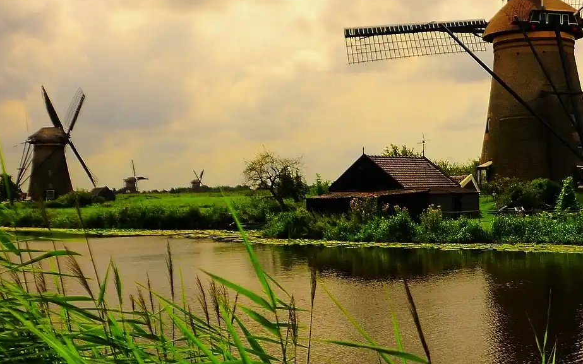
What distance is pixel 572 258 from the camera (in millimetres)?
14948

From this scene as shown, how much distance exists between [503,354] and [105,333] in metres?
5.73

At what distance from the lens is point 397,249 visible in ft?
63.3

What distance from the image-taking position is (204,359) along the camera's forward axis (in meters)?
2.66

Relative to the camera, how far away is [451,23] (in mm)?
28896

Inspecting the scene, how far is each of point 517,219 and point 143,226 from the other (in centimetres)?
1973

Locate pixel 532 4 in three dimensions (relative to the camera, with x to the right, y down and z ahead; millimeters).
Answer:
(9344, -6917, 26436)

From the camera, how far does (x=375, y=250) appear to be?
19501 mm

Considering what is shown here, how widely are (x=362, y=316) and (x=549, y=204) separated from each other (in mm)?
16721

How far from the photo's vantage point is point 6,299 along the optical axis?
243cm

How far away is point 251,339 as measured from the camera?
213cm

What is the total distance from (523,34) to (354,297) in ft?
59.4

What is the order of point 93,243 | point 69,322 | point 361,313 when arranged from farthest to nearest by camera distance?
point 93,243, point 361,313, point 69,322

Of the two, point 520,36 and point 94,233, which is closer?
point 520,36

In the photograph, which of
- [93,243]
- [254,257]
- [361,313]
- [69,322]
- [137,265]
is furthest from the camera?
[93,243]

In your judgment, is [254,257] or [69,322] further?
[69,322]

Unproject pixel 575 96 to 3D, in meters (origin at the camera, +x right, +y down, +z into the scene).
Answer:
(10.89, -3.29, 26.01)

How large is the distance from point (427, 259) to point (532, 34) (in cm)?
1363

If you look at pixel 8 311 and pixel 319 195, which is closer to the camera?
pixel 8 311

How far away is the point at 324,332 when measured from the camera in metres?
8.74

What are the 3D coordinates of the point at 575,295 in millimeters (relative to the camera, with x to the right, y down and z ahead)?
(4384, 1762, 10545)

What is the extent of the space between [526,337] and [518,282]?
157 inches

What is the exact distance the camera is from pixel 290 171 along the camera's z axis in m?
35.9
